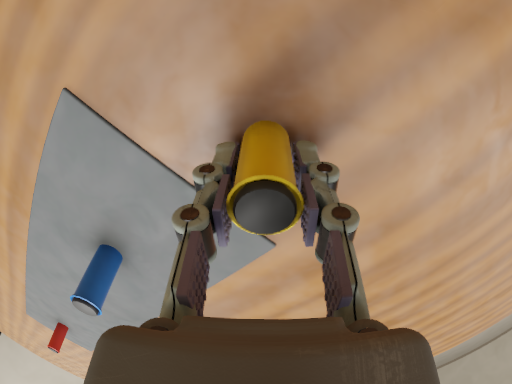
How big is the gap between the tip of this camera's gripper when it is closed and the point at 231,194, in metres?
0.040

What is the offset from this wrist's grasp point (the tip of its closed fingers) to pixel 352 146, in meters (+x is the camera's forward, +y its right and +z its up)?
(0.017, 0.055, 0.019)

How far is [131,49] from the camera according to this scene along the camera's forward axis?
0.408 feet

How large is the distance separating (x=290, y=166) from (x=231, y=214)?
3.4 cm

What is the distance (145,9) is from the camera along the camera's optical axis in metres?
0.111

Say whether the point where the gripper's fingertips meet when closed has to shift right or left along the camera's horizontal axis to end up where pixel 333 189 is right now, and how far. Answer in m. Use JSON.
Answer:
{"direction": "right", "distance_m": 0.031}

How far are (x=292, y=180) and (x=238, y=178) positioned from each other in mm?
23

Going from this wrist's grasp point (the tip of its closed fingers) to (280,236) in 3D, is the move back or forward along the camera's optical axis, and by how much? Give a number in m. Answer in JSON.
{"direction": "forward", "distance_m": 0.066}

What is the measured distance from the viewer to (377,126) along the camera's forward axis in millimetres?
147

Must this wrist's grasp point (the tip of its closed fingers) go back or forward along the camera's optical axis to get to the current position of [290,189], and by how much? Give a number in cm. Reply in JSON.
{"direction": "back", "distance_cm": 3.5}

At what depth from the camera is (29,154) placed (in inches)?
6.59

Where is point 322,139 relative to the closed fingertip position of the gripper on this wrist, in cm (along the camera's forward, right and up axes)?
(1.5, 3.5, 2.3)

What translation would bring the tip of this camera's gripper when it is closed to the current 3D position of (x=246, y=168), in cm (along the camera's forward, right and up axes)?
(-2.8, -0.9, 0.1)

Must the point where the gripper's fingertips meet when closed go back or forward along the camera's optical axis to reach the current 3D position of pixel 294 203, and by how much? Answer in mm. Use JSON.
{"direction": "back", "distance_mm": 37}

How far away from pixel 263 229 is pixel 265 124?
2.50 inches

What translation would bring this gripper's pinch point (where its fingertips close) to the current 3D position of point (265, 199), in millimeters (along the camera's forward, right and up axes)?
(-39, -2, -12)

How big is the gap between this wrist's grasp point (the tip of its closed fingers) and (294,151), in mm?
20

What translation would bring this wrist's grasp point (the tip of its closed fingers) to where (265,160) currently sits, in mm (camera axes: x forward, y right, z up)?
(-28, -1, 4)

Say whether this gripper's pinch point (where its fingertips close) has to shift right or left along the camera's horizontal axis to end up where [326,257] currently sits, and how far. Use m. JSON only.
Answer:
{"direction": "right", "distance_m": 0.021}

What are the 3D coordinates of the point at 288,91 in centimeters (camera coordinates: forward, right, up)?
(13.9, 1.8, 5.6)
